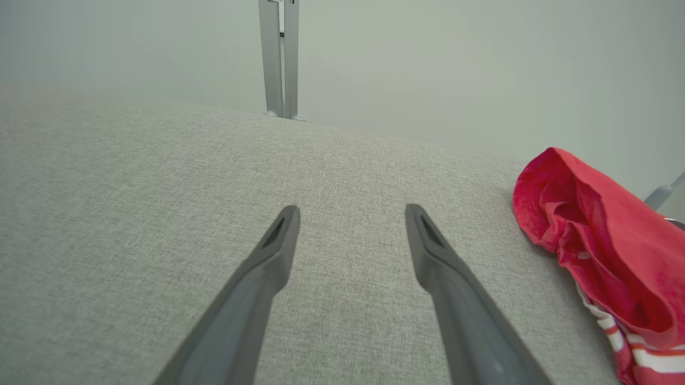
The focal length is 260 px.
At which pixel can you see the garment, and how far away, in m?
(604, 245), 0.158 m

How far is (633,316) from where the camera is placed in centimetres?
13.8

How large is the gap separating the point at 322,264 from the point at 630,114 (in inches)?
29.89

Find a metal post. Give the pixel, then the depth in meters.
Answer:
(278, 59), 0.578 meters

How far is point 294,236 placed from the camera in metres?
0.10

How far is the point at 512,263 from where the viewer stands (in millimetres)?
186

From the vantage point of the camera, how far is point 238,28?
0.55 meters

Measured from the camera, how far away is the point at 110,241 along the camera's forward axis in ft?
0.51

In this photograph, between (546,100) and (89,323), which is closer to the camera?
(89,323)

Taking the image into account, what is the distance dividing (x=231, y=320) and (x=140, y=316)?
0.343ft

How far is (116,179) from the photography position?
0.20m

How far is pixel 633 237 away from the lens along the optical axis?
161 millimetres

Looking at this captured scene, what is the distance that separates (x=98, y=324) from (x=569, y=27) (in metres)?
0.73

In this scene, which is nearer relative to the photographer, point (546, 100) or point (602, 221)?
point (602, 221)

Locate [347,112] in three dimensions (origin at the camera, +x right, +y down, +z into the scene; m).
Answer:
(0.014, -0.187, 0.628)

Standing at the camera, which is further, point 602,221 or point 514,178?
point 514,178

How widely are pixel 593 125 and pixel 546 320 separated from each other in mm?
632

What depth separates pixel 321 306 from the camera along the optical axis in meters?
0.14

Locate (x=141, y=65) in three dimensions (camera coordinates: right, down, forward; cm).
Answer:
(-48.5, -30.5, 62.4)
